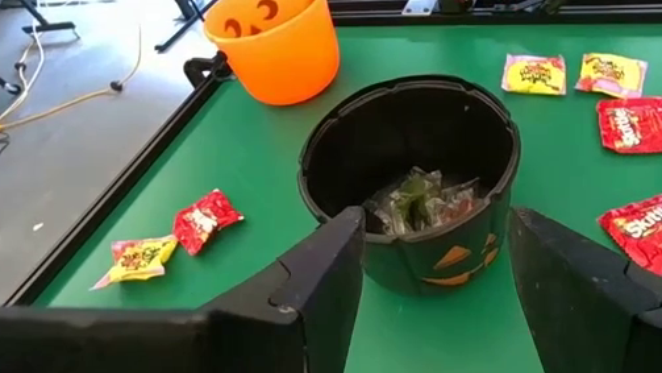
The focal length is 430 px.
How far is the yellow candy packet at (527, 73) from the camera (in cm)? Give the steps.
Real span ≈ 7.6 cm
Edge pixels: (503, 73), (565, 75)
Span in pixels = √((565 - 503)² + (75 - 73)²) = 62 px
Depth = focal length × real span / span in pixels = 430 × 7.6 / 62 = 52.7 cm
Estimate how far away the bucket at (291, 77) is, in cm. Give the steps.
Real span ≈ 14.7 cm
Edge pixels: (225, 54), (333, 28)
Span in pixels = √((333 - 225)² + (54 - 28)²) = 111 px
Depth = focal length × real span / span in pixels = 430 × 14.7 / 111 = 56.9 cm
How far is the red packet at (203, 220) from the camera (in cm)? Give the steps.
Real span ≈ 6.8 cm
Edge pixels: (179, 239), (228, 202)
Span in pixels = √((228 - 179)² + (239 - 202)²) = 61 px
Depth = focal length × real span / span in pixels = 430 × 6.8 / 61 = 47.9 cm
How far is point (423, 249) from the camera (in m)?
0.285
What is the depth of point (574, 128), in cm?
48.3
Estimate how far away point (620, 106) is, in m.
0.481
